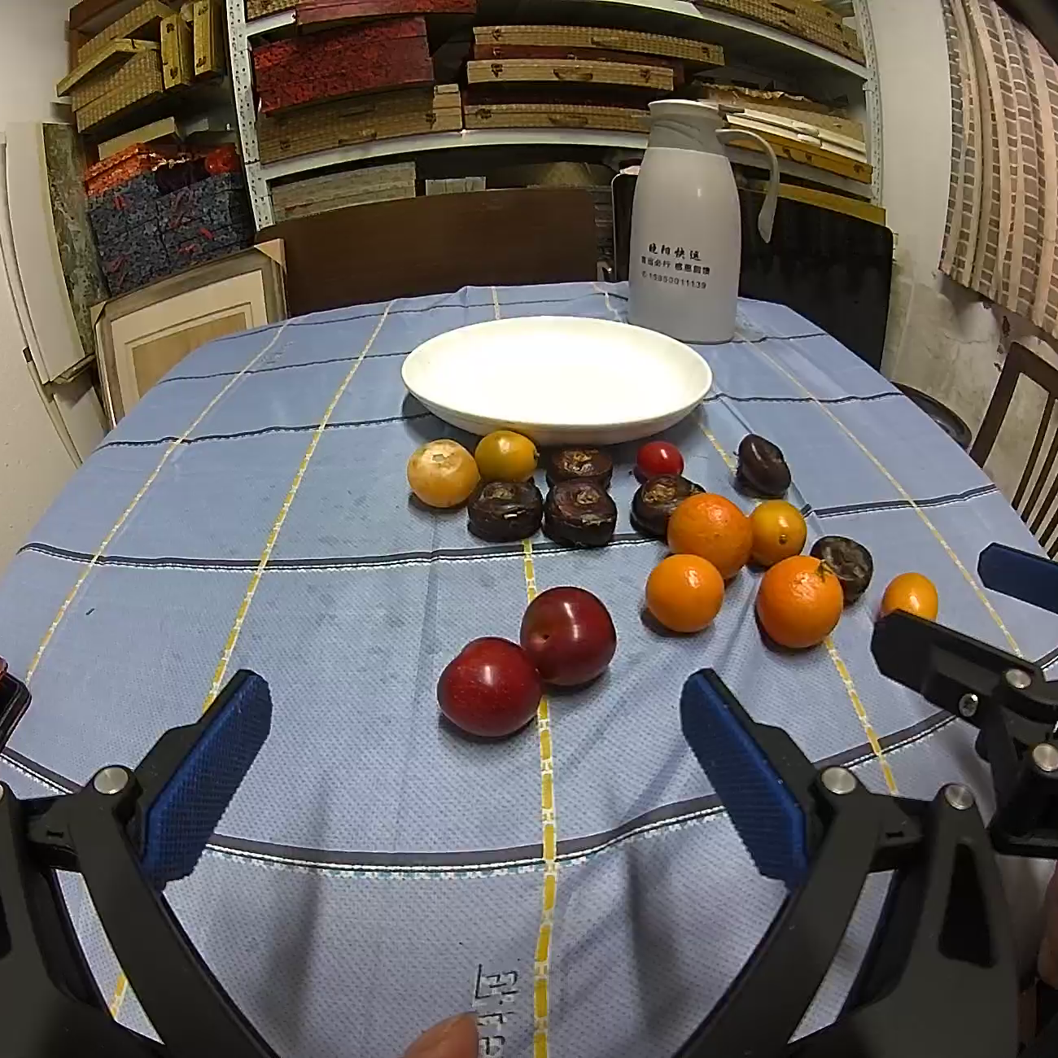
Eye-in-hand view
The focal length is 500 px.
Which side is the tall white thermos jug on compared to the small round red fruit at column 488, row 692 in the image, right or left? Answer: right
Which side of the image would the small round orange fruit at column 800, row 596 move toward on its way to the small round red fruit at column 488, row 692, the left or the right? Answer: left
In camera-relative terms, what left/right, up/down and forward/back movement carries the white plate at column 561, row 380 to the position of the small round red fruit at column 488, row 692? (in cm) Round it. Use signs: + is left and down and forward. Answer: (7, 19, -25)
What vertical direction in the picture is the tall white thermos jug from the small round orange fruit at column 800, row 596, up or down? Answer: up
